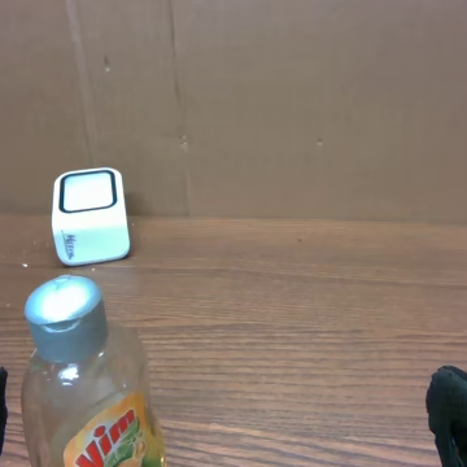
<question>Looking through the gripper camera, what's the vertical distance between the gripper's aim line and the bottle at <91, 427>? Use inches. Tell me briefly.</question>
<answer>Approximately 3.1 inches down.</answer>
<question>What's the spacing between the jaw tips and the white barcode scanner at <91, 232>? Use inches. Tell me briefly.</question>
<answer>17.6 inches from the fingertips.</answer>
<question>Which way must you shift to be aligned with the bottle at <91, 427>: left or right? Tell me briefly.</question>
<answer>Confirmed: left.</answer>
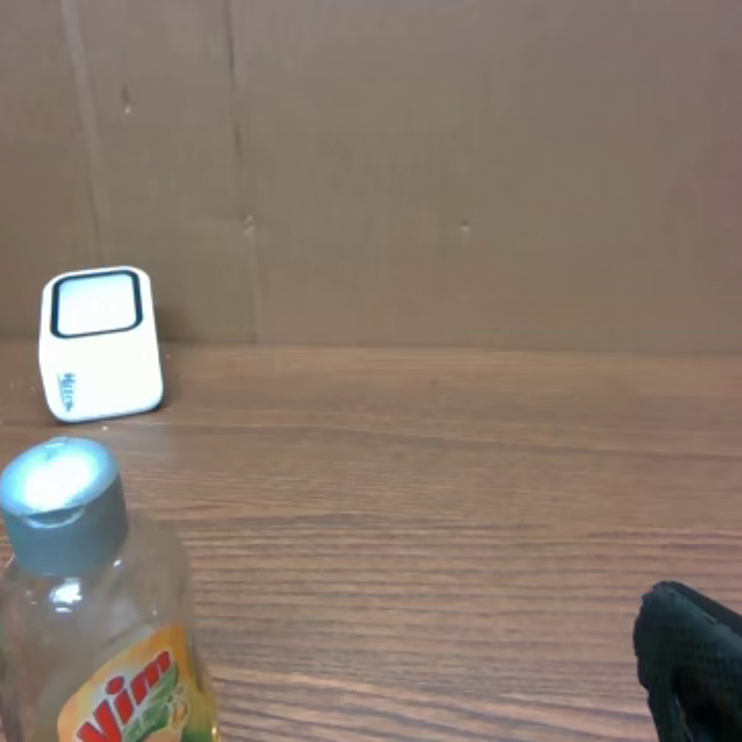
<question>Looking through the gripper camera, what's the vertical distance between the gripper's aim line and the bottle at <102, 681>? Use inches. Tell me briefly.</question>
<answer>Approximately 3.1 inches down.</answer>
<question>What's the spacing between the jaw tips and the white barcode scanner at <102, 372>? Use inches. Tell me briefly.</question>
<answer>17.7 inches from the fingertips.</answer>
<question>Which way must you shift to be aligned with the bottle at <102, 681>: left or right? Tell me briefly.</question>
<answer>Confirmed: left.</answer>
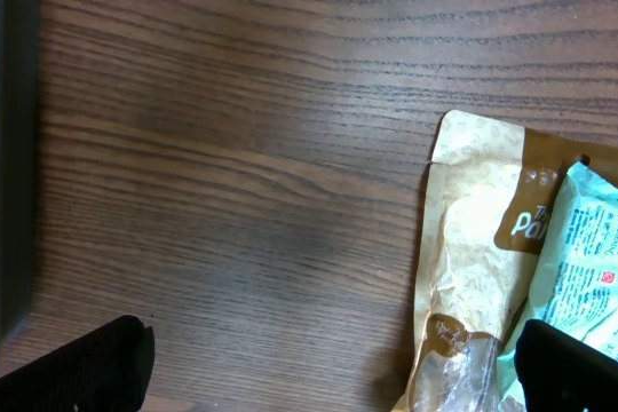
<question>Looking through the gripper camera, what's the vertical distance between the gripper's aim line and the tan snack bag at <500, 165>? Use inches. Tell me briefly.</question>
<answer>Approximately 0.3 inches up.</answer>
<question>What's the spacing between the jaw tips and the pale green packet at <610, 286>? Use inches. Tell me briefly.</question>
<answer>6.2 inches from the fingertips.</answer>
<question>Which way must you shift to be aligned with the tan snack bag at <500, 165>: left or right? Tell me briefly.</question>
<answer>Confirmed: right.</answer>
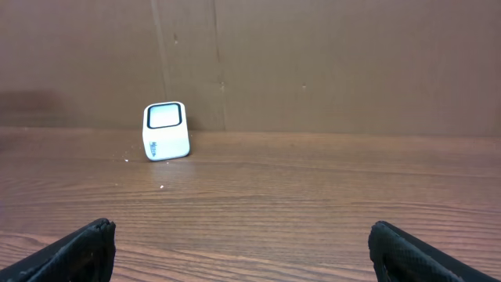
<question>What's the spacing between the jaw tips and the white barcode scanner at <166, 137>? Use inches. Tell me briefly.</question>
<answer>17.6 inches from the fingertips.</answer>
